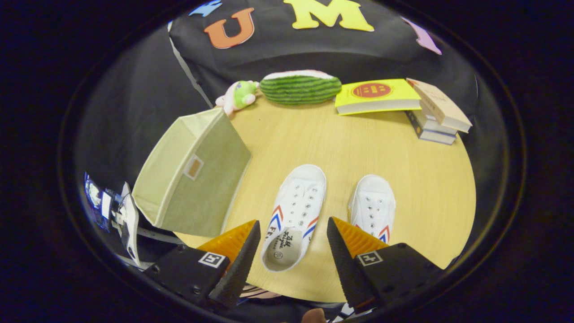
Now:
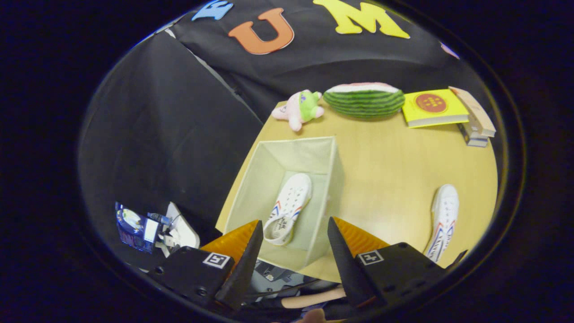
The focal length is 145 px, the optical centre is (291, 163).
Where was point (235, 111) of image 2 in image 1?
[192, 99]
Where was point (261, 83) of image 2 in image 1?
[217, 74]
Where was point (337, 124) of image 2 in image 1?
[265, 111]
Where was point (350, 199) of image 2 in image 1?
[247, 179]
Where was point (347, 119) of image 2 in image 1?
[277, 107]
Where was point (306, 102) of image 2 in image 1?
[240, 90]
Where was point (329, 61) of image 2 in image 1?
[278, 55]
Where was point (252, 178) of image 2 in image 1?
[167, 149]
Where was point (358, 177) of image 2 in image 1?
[262, 159]
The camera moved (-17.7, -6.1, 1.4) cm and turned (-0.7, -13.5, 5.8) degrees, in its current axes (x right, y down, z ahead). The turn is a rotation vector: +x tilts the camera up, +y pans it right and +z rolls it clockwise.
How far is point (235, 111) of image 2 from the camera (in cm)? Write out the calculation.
Match in image 1: (192, 99)
Lens distortion: too large to triangulate
Depth by eye ≈ 86.7 cm
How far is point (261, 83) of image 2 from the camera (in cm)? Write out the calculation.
Match in image 1: (217, 74)
Lens distortion: too large to triangulate
Depth by eye ≈ 69.2 cm
